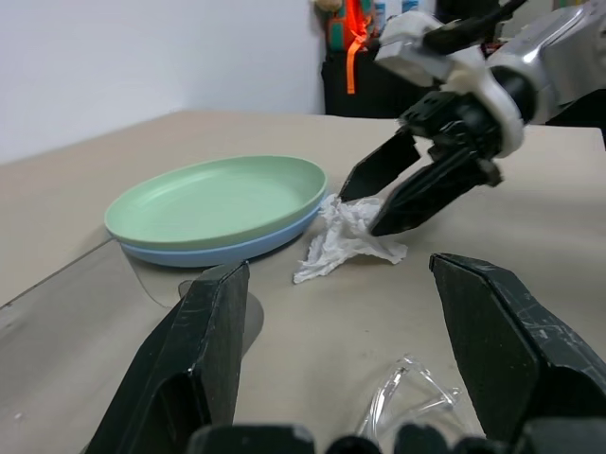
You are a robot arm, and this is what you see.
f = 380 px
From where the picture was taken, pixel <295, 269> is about 0.269m away.
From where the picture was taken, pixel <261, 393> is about 0.182m away.
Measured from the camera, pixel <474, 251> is 0.277m away.
